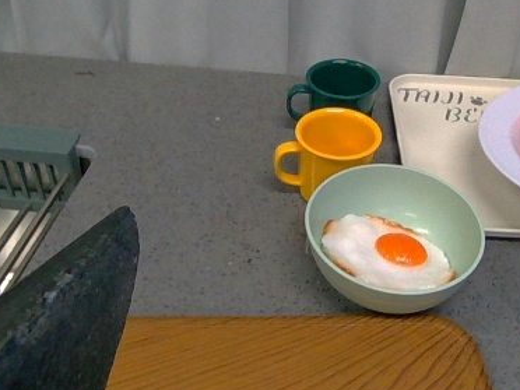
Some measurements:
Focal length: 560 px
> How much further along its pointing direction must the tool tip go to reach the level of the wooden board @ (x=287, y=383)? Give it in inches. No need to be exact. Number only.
6
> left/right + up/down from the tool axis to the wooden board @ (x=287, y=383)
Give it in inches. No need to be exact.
left by 1 and down by 10
